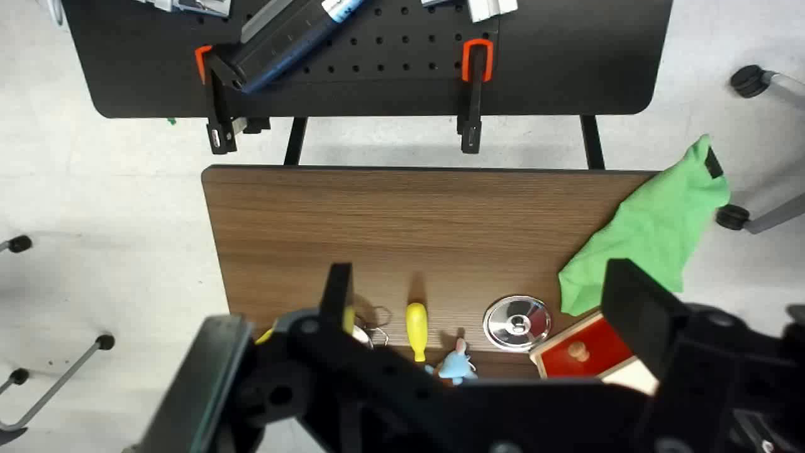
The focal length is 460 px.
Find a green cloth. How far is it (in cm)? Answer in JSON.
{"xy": [663, 216], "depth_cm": 56.0}
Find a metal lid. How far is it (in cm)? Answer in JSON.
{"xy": [518, 316], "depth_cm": 66.3}
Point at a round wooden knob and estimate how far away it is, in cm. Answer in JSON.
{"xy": [577, 350], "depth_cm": 64.1}
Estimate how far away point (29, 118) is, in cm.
148.7
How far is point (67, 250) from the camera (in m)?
1.728
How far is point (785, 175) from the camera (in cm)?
127.4
